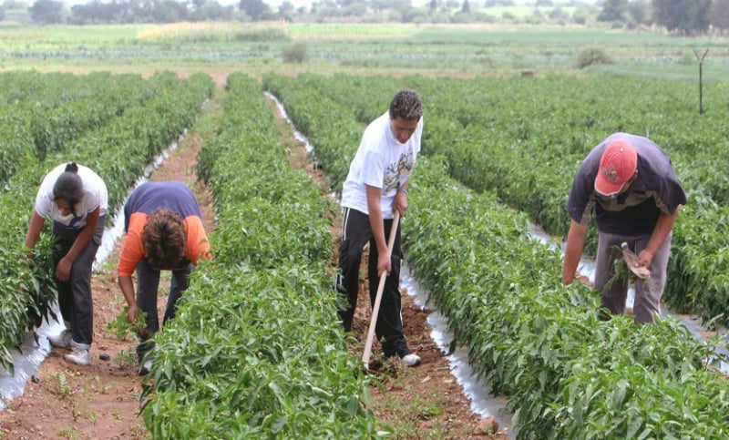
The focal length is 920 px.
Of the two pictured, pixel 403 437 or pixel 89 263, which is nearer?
pixel 403 437

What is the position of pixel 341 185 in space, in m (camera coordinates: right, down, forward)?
(-0.33, -0.50, 13.22)

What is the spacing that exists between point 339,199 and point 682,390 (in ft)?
33.5

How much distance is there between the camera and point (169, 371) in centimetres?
475

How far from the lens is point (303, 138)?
78.6 feet

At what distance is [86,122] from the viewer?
68.4 ft

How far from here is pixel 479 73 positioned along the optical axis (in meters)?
56.9

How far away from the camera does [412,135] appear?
21.9 feet

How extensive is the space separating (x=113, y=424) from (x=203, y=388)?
1977 mm

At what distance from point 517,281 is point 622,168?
48.4 inches

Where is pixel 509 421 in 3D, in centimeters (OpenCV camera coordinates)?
(96, 132, 606)

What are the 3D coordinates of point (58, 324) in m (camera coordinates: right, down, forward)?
(-2.68, 0.92, 8.09)

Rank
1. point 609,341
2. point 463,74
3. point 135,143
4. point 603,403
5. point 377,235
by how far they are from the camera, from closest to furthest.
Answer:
point 603,403, point 609,341, point 377,235, point 135,143, point 463,74

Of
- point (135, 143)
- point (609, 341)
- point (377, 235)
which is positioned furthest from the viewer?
point (135, 143)

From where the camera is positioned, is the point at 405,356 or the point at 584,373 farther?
the point at 405,356

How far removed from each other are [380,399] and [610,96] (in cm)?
2720

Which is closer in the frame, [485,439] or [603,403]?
[603,403]

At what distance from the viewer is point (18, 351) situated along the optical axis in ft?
23.5

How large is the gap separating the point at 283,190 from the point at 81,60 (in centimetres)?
6099

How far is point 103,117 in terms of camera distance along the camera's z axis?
2295 centimetres

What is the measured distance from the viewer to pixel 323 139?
17.0 metres

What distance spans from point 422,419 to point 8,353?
292 centimetres

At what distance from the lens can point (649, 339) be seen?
5031 mm
